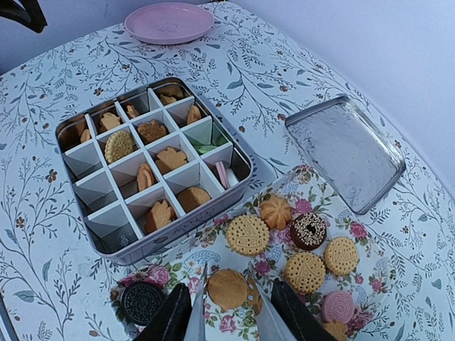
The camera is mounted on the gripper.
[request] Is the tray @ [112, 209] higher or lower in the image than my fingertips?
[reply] Higher.
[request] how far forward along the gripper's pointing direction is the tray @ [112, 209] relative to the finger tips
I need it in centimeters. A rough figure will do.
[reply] 11 centimeters.
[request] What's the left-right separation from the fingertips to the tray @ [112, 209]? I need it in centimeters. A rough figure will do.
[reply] 11 centimeters left.
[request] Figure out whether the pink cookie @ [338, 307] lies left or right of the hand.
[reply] Right.
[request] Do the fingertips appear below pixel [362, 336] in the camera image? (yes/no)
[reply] No.
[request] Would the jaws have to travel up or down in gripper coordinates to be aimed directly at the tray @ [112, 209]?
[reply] Down.
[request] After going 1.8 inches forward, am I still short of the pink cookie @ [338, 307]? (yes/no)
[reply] Yes.
